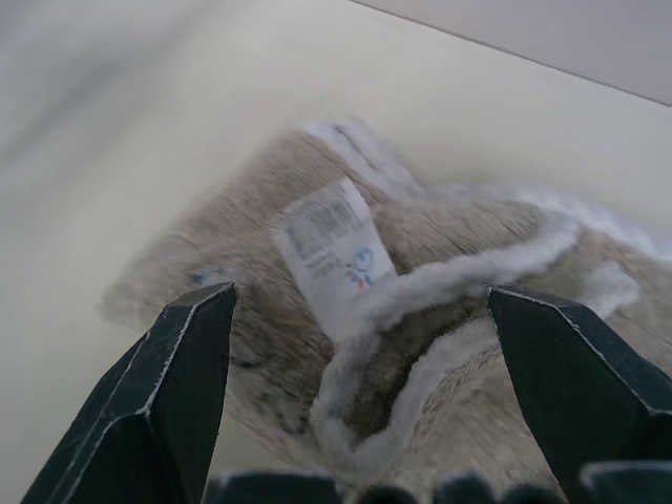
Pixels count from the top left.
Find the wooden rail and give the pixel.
Not found
